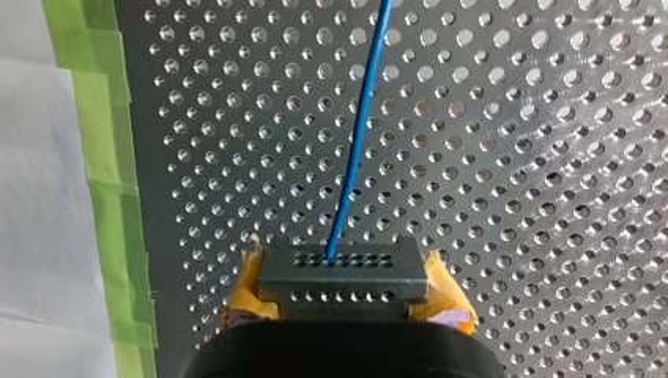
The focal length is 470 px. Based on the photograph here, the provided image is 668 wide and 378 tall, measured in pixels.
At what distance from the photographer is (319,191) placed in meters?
0.320

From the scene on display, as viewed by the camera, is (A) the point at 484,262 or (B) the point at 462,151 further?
(A) the point at 484,262

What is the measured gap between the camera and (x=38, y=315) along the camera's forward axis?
432 millimetres

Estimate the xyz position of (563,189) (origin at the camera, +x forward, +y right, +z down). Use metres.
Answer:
(0.289, 0.138, -0.008)

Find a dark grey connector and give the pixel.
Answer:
[344,273]

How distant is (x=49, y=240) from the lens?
0.390 metres

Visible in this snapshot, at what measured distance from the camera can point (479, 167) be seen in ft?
0.963

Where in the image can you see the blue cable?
(358, 133)

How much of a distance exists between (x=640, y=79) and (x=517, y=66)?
0.212ft

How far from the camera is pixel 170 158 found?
33.1cm

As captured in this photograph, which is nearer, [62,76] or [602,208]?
[602,208]

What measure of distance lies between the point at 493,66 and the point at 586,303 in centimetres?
17.1

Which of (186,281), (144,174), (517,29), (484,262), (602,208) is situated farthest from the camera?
(186,281)

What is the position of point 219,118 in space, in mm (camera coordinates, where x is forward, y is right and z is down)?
(313, -77, -55)

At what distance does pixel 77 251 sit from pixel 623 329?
0.410 m

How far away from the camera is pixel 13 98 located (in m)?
0.338

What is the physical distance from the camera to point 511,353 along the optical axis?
345mm

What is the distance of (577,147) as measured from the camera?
27.8 centimetres

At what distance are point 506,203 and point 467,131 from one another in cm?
5.4
